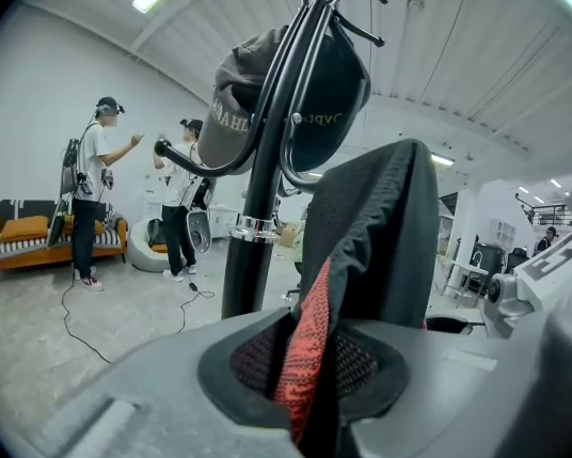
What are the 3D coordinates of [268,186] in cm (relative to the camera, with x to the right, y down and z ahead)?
(-1.8, -4.3, 16.1)

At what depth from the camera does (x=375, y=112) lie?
206.1 centimetres

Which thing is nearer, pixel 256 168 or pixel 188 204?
pixel 256 168

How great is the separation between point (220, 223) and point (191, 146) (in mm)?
2150

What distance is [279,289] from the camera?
2.04m

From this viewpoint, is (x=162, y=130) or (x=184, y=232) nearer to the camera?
(x=184, y=232)

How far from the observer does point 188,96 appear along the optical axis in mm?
2174

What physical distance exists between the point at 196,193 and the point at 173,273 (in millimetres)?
956

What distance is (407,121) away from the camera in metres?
1.93

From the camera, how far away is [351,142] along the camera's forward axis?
3339 millimetres

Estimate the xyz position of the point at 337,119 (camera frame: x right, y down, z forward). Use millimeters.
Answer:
(52, -115, 143)

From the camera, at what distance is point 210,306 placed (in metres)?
1.40

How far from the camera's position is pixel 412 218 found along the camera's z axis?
0.277 feet

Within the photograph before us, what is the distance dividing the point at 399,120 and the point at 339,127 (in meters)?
3.08

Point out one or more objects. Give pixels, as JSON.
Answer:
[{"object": "orange sofa", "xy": [25, 232]}]

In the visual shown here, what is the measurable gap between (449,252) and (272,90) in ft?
15.28

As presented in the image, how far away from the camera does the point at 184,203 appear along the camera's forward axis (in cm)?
138.9

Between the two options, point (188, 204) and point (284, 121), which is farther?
point (188, 204)
